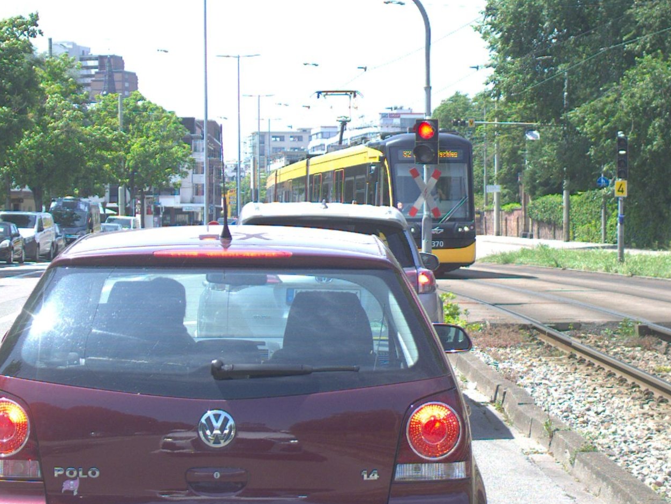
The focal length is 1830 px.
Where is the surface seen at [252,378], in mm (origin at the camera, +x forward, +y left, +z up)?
(5602, 254, -384)

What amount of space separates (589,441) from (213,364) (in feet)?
22.1

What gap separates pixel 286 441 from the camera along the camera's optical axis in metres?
5.16

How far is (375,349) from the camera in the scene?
5334 mm

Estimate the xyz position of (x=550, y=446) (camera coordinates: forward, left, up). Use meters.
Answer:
(12.71, -1.48, -1.34)

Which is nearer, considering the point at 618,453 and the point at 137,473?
the point at 137,473

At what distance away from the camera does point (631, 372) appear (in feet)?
58.8

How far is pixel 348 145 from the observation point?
176ft

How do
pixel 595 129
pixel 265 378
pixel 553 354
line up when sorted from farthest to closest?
1. pixel 595 129
2. pixel 553 354
3. pixel 265 378

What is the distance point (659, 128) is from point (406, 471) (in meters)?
65.0

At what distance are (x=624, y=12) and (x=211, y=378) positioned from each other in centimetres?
6840

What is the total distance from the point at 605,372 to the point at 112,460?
13.7 meters

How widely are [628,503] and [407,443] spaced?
4882 millimetres

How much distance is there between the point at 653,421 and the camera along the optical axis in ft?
46.5

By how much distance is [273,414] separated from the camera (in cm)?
518

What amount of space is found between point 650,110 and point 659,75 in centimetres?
134

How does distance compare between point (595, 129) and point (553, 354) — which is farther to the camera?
point (595, 129)

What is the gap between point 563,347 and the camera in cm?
2197

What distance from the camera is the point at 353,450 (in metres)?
5.19

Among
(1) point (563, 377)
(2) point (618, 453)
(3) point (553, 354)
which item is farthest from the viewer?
(3) point (553, 354)

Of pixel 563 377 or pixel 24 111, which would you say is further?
pixel 24 111

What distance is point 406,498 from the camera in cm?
524

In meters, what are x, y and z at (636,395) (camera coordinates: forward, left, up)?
(16.02, -2.62, -1.24)
